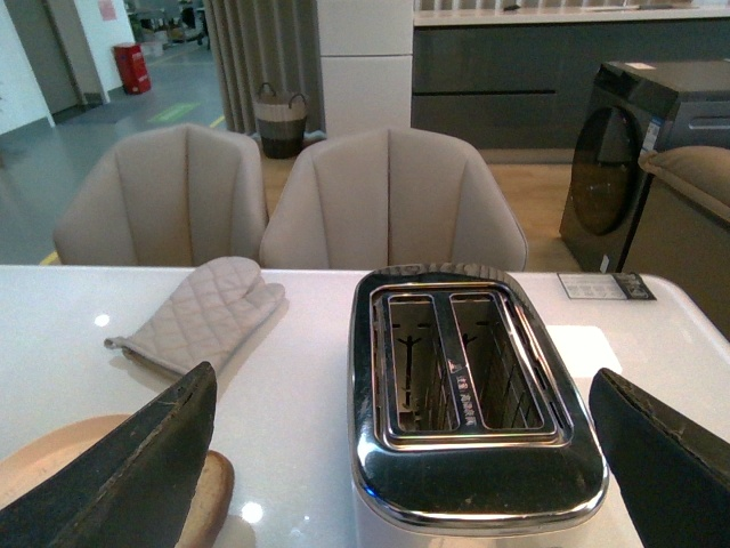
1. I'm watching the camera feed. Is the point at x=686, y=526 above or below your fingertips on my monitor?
The point at x=686, y=526 appears below the fingertips in the image.
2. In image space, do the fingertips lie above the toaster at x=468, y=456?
Yes.
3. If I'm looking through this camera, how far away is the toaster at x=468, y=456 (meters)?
Its depth is about 0.258 m.
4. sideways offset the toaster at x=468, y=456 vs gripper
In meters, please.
Just about 0.051 m right.
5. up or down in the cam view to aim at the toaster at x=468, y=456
The gripper should go down.
